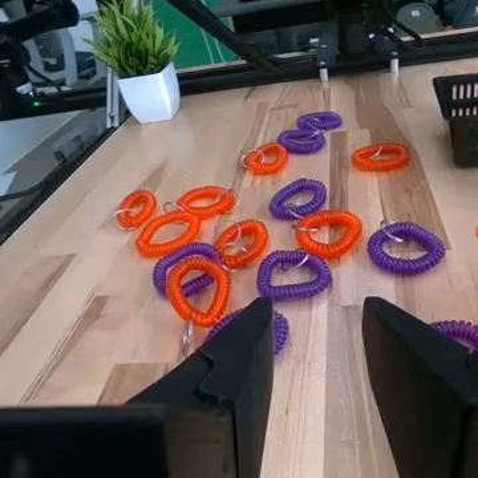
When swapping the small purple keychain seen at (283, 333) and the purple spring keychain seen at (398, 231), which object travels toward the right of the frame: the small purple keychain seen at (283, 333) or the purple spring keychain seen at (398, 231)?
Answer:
the small purple keychain
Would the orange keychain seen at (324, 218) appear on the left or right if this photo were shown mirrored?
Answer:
left
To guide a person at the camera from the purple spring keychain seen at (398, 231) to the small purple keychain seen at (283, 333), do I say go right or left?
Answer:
left
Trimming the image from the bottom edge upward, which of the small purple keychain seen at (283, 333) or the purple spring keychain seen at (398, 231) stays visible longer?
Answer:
the purple spring keychain
